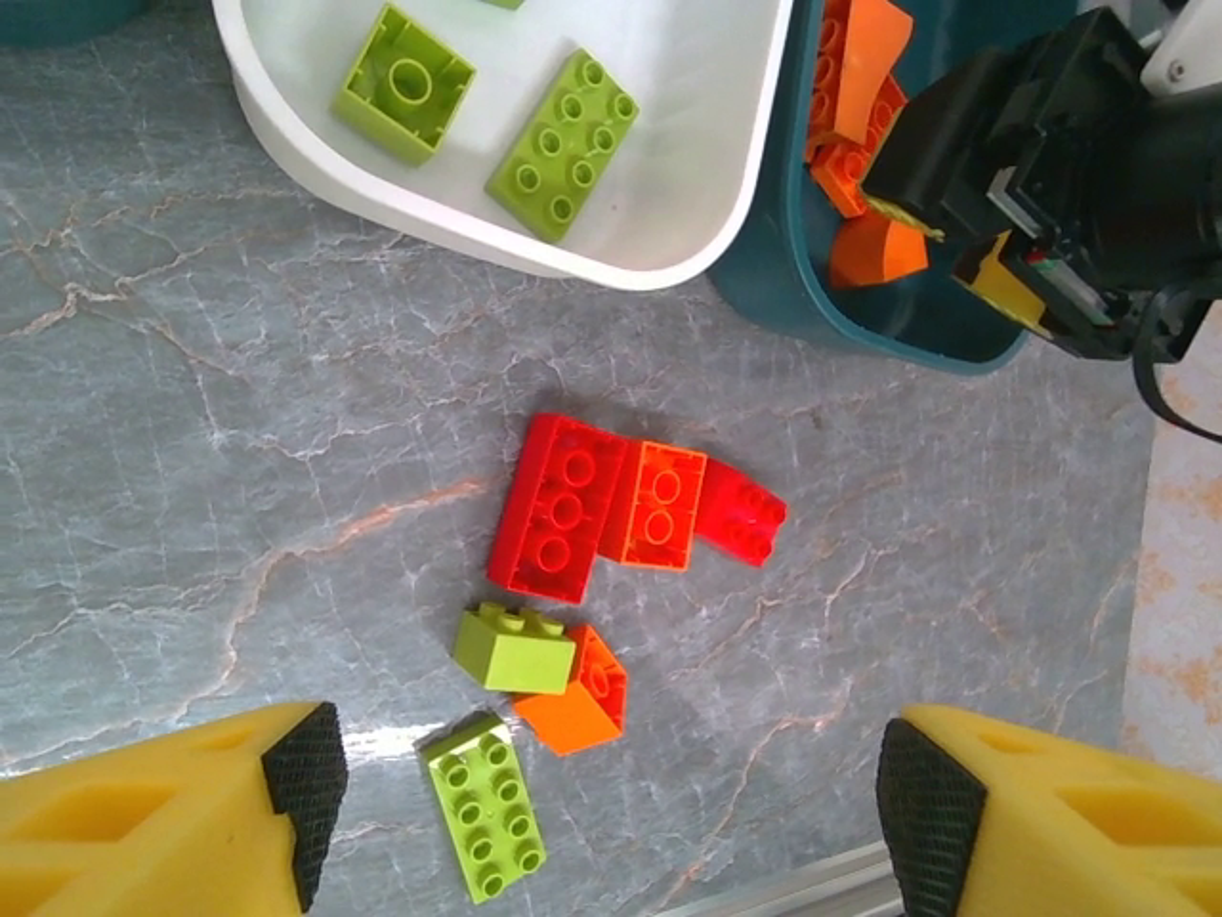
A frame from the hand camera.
Toward the flat green plate at (487, 809), the red brick at (558, 501) must move in the image in this vertical direction: down.
Given the location of the green block at (512, 652), the move that brings the red brick at (558, 501) there in camera terms is 14 millimeters to the left, 50 millimeters down and 21 millimeters back.
